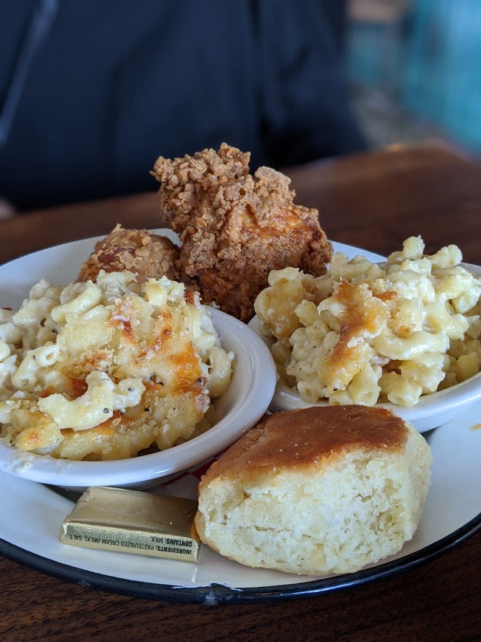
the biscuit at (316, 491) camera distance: 27 cm
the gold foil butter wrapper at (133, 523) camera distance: 28 cm
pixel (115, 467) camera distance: 29 cm
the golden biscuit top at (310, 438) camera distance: 28 cm
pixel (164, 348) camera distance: 32 cm
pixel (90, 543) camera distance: 28 cm
